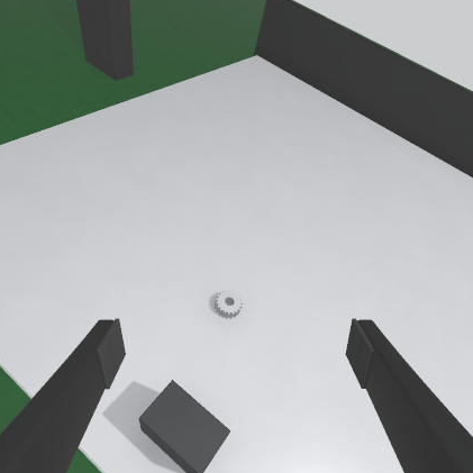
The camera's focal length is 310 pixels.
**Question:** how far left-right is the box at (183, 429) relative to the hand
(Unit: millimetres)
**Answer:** left by 47 millimetres

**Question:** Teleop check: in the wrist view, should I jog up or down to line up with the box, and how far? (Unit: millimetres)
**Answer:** down by 169 millimetres

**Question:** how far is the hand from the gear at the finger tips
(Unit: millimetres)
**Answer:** 310 millimetres

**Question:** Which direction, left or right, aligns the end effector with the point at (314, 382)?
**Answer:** right

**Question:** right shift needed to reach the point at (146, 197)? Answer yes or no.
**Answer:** no

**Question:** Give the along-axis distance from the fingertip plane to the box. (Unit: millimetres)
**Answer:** 88 millimetres

